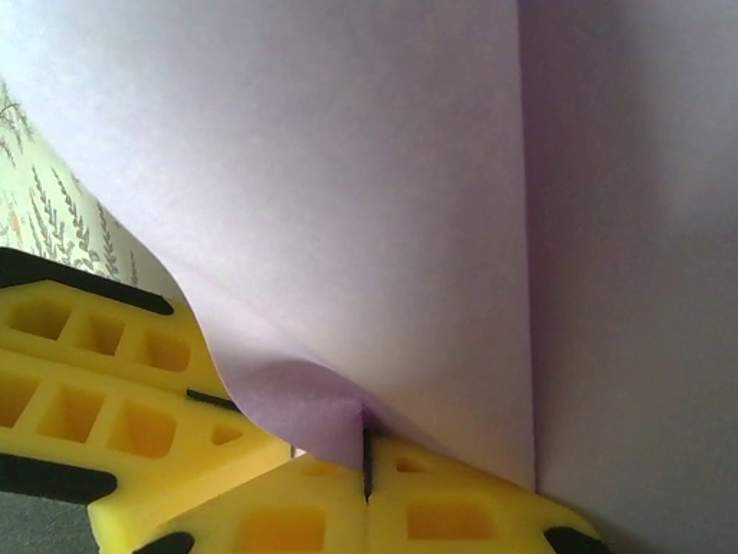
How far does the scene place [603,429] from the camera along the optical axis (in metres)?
0.06

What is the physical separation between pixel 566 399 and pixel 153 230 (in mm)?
54

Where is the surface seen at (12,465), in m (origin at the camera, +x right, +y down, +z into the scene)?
(-0.052, 0.027, 0.082)

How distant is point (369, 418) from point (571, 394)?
0.107 ft

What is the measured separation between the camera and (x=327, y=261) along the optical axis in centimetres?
6.9

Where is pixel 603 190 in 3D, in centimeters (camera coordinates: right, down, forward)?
(2.3, -0.9, 5.5)

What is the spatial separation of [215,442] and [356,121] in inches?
2.75

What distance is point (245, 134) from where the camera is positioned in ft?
0.20

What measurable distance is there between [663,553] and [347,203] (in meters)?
0.05

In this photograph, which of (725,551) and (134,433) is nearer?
(725,551)

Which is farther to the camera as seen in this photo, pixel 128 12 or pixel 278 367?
pixel 278 367

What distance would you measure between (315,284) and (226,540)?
0.03 m

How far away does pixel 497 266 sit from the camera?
2.53 inches

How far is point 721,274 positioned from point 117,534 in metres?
0.09

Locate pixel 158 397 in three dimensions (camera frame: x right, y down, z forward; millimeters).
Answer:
(-38, 22, 102)

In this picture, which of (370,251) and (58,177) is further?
(58,177)

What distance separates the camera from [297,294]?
72 millimetres

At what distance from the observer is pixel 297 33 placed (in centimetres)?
5.7

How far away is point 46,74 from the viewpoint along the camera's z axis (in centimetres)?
6.2

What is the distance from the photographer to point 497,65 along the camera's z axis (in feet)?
0.18

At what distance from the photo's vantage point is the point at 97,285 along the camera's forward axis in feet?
0.38

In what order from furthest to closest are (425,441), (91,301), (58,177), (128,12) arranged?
(58,177)
(91,301)
(425,441)
(128,12)

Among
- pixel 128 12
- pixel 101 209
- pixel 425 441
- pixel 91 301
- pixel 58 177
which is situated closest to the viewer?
pixel 128 12
